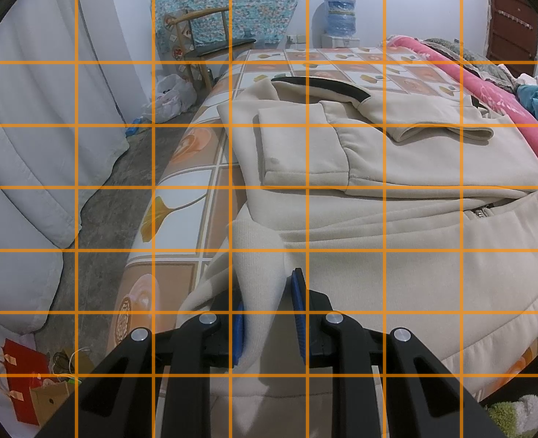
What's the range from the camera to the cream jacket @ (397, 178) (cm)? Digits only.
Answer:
15.0
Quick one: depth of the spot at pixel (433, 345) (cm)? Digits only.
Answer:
8.7
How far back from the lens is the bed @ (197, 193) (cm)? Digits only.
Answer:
18.6
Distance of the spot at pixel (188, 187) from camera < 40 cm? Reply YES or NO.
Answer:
YES
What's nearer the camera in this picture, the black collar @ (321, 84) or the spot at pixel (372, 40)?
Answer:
black collar @ (321, 84)
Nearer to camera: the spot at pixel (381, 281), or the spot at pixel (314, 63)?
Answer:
spot at pixel (381, 281)
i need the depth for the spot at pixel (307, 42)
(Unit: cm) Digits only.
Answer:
151.7
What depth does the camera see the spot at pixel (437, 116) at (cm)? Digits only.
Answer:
18.1
